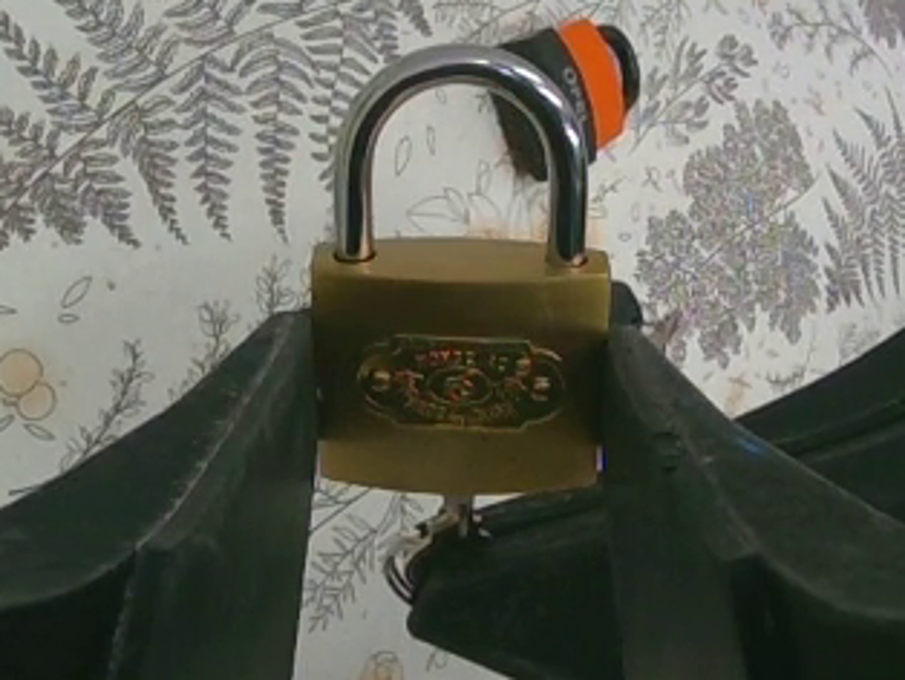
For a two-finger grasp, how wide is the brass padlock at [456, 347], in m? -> 0.036 m
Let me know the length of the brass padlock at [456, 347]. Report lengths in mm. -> 55 mm
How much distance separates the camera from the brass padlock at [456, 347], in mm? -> 137 mm
